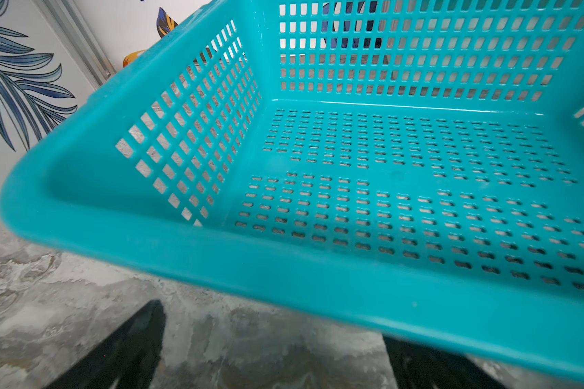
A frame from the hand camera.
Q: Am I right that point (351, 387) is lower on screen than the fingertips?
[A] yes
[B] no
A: A
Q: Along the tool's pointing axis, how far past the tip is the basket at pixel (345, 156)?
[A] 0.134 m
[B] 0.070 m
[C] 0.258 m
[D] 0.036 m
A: A
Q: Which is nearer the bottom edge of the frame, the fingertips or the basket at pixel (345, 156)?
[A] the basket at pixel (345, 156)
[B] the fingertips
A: B
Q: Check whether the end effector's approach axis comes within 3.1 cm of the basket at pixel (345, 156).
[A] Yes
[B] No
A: B
